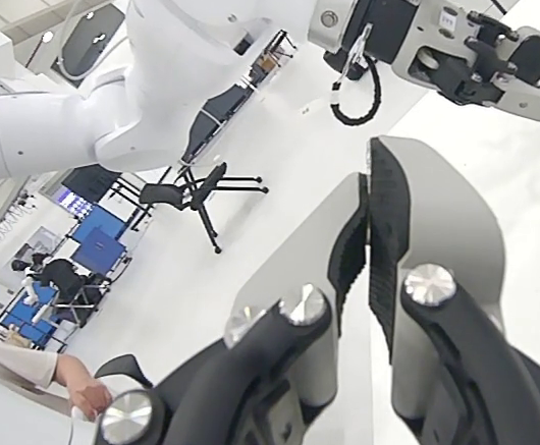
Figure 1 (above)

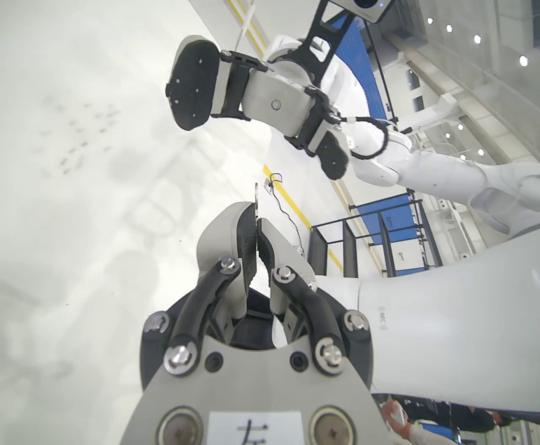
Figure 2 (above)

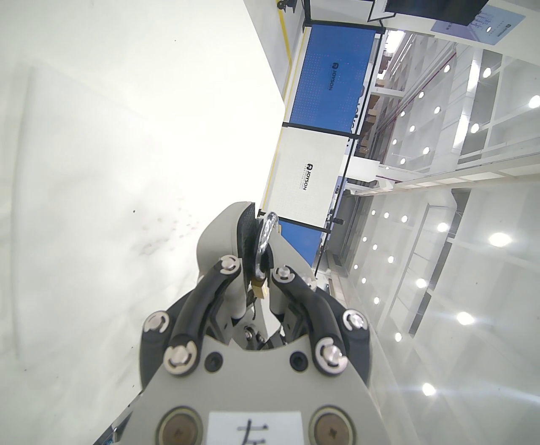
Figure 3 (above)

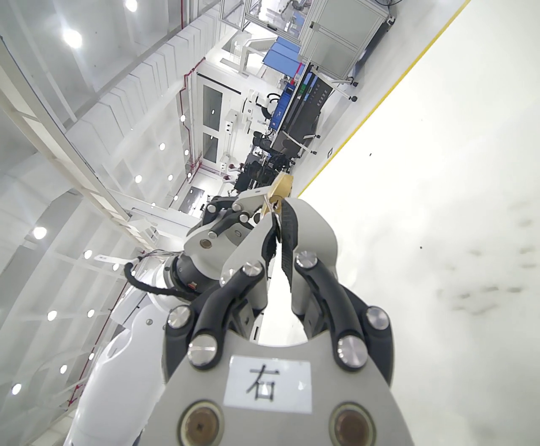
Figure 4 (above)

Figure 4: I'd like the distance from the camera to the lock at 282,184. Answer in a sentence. It's 16 cm away.
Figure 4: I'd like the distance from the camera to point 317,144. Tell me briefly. Roughly 339 cm from the viewpoint.
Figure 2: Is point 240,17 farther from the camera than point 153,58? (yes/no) Yes
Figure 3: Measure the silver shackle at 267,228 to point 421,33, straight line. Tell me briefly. approx 359 cm
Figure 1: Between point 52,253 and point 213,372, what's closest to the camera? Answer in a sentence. The closer one is point 213,372.
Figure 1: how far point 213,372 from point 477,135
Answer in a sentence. It comes to 47 cm.
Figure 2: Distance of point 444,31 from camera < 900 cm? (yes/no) Yes
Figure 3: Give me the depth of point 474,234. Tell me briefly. Estimated at 318 cm.
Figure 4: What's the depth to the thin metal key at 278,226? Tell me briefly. Approximately 12 cm.
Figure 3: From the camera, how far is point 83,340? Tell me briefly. Estimated at 18 cm.
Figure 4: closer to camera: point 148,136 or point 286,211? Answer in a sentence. Point 286,211 is nearer the lens.
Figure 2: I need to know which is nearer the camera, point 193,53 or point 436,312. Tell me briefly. Going with point 193,53.
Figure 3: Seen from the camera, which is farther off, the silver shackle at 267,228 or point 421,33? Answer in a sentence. Point 421,33 is the more distant one.
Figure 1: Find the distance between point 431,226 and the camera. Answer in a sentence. I'd say 9 cm.
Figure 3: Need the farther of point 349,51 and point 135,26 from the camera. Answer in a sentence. My answer is point 349,51.
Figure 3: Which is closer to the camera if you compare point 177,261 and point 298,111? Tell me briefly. Point 177,261, I think.
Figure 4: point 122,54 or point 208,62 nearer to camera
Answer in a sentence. It's point 122,54.
